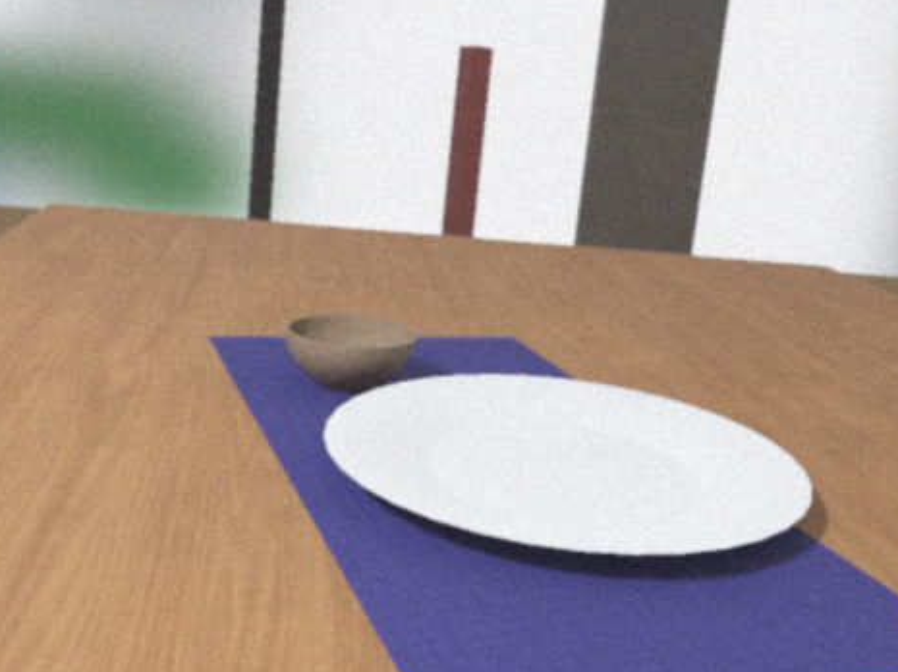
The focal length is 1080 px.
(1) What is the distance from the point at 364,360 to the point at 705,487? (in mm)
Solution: 222
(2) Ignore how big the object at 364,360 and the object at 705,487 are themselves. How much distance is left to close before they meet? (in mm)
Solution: 18
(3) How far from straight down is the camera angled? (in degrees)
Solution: 76
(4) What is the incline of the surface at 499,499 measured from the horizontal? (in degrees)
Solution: 1
